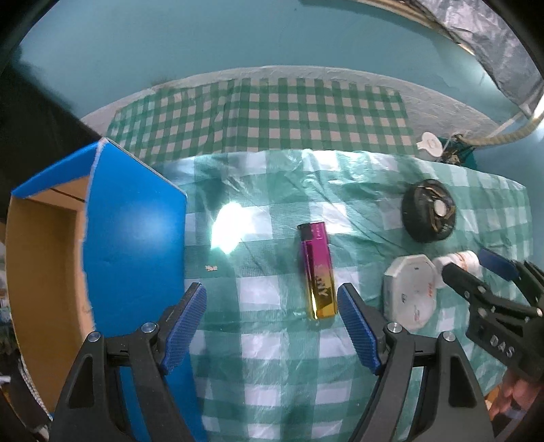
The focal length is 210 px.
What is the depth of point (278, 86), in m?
0.551
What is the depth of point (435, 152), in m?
0.621
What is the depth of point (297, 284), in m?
0.167
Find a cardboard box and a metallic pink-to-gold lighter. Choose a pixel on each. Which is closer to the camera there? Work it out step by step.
Cardboard box: pixel (95, 231), depth ≈ 7.1 cm
Metallic pink-to-gold lighter: pixel (316, 255), depth ≈ 16.0 cm
Depths: 7.1 < 16.0
Closer to the camera: cardboard box
